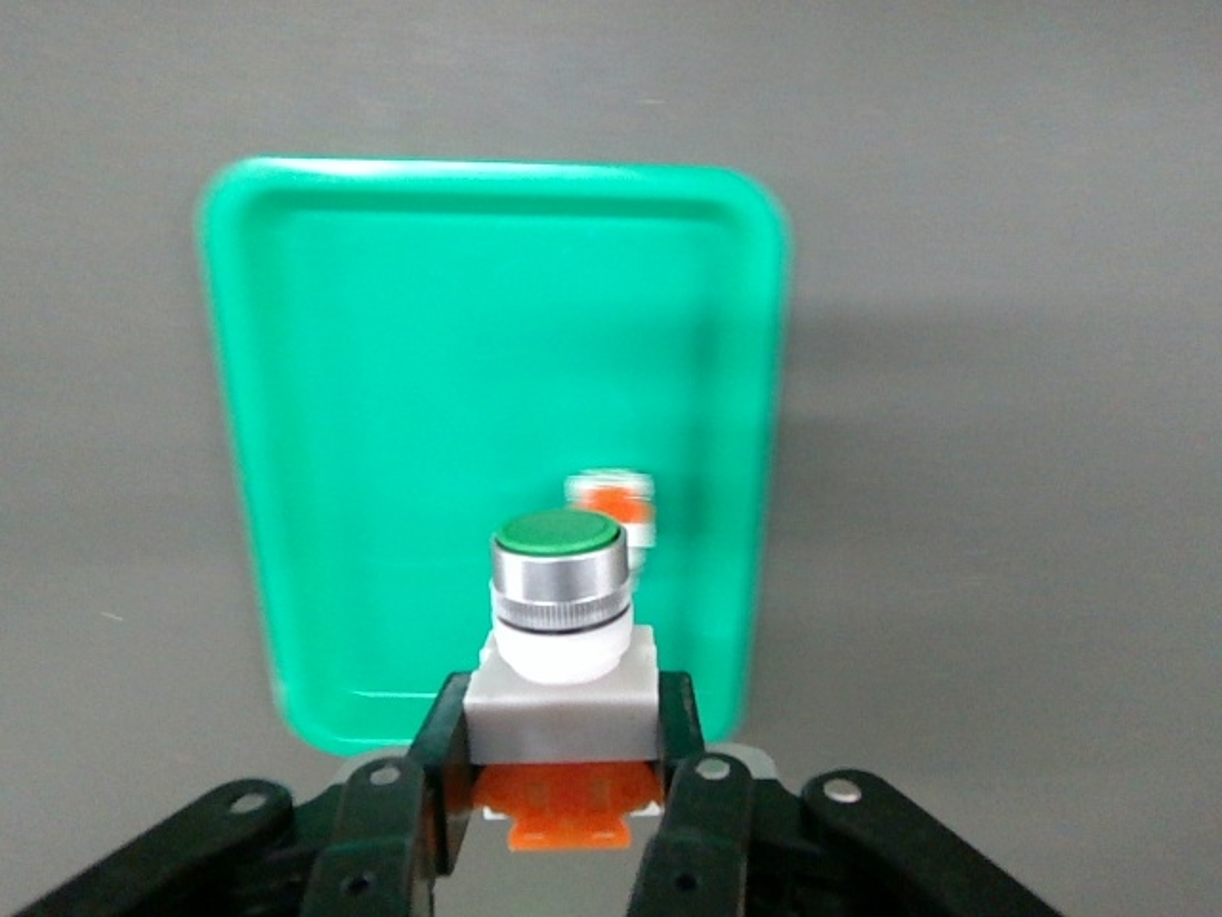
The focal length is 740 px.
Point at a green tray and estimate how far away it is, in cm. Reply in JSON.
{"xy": [451, 335], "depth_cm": 37.7}
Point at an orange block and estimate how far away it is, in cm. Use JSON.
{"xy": [566, 807], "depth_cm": 14.7}
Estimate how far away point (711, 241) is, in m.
0.36
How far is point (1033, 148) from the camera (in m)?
0.35
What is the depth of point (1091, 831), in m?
0.50
